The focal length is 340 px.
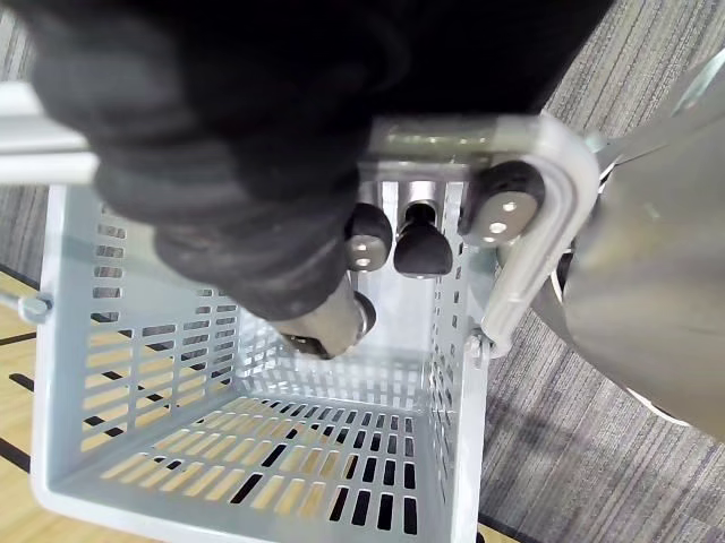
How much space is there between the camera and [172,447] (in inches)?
10.83

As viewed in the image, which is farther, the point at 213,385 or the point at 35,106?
the point at 213,385

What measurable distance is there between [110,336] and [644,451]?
0.818 metres

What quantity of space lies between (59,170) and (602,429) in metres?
0.787

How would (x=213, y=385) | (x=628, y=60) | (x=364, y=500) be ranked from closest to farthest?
(x=364, y=500), (x=213, y=385), (x=628, y=60)

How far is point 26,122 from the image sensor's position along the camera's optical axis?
0.066m

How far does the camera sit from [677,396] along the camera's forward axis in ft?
0.356

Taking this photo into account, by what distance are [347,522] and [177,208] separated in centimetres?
23.4

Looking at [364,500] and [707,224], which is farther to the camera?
[364,500]

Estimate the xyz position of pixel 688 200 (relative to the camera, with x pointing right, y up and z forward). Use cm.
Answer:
(9.5, 2.4, 9.6)

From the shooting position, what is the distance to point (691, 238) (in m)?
0.092

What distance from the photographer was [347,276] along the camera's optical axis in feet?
0.299

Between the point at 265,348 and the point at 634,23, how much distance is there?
0.769 metres

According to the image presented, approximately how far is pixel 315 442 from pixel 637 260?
0.271 meters

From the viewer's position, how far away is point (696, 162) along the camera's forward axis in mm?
97

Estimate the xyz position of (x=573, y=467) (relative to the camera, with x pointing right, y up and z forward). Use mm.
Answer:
(398, -332, 618)

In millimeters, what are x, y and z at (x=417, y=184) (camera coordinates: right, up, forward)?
(23, 36, 125)

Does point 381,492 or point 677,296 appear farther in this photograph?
point 381,492

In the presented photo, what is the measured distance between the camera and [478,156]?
64mm

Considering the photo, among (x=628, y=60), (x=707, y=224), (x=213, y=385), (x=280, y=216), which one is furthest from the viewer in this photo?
(x=628, y=60)

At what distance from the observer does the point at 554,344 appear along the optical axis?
61.3 centimetres

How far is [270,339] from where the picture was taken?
406mm
